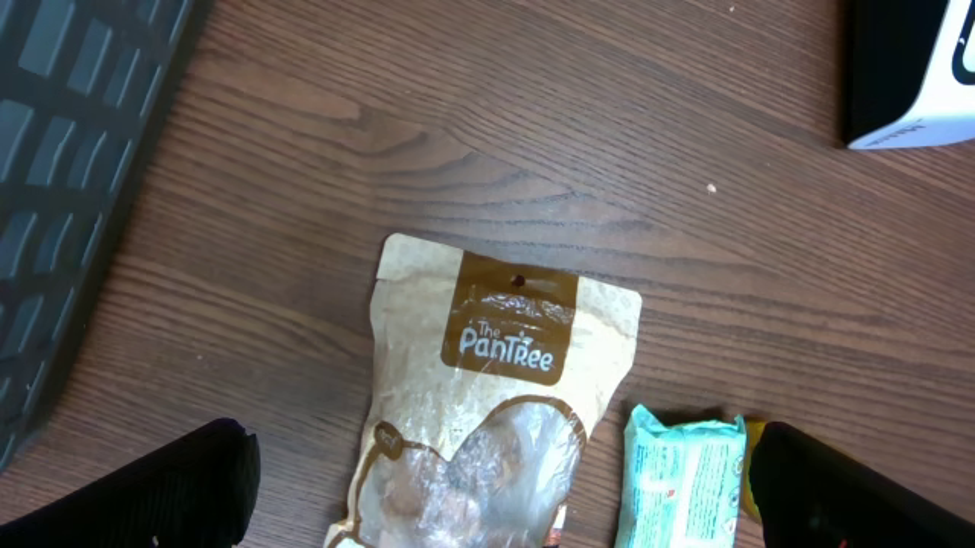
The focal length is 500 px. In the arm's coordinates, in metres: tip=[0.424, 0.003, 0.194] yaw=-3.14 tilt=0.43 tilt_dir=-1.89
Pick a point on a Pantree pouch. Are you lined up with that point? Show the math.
Pantree pouch: pixel (506, 337)
Spot straight below the gripper: (441, 322)
Error right in the picture ≈ 0.036 m
Error up in the picture ≈ -0.008 m
Picture right, in the arm's axes = (cos(yaw), sin(yaw)) = (cos(-3.14), sin(-3.14)) = (-1.000, -0.002)
Picture up, in the arm's axes = (-sin(yaw), cos(yaw)) = (0.002, -1.000)
Move = error right · picture right + error up · picture up = 0.036 · (-1.000, -0.002) + (-0.008) · (0.002, -1.000) = (-0.036, 0.008) m
Goal = tip + move = (0.424, 0.003) + (-0.036, 0.008) = (0.388, 0.011) m
Length of the move = √((-0.036)² + 0.008²) = 0.037 m
Lined up (within 0.02 m)? 0.037 ≥ 0.02, so no
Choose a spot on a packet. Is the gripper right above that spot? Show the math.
Packet: pixel (686, 458)
Spot straight below the gripper: (441, 322)
Error right in the picture ≈ 0.144 m
Error up in the picture ≈ -0.082 m
Picture right, in the arm's axes = (cos(yaw), sin(yaw)) = (cos(-3.14), sin(-3.14)) = (-1.000, -0.002)
Picture up, in the arm's axes = (-sin(yaw), cos(yaw)) = (0.002, -1.000)
Move = error right · picture right + error up · picture up = 0.144 · (-1.000, -0.002) + (-0.082) · (0.002, -1.000) = (-0.144, 0.082) m
Goal = tip + move = (0.424, 0.003) + (-0.144, 0.082) = (0.280, 0.085) m
Length of the move = √((-0.144)² + 0.082²) = 0.166 m
Lined up (within 0.02 m)? 0.166 ≥ 0.02, so no
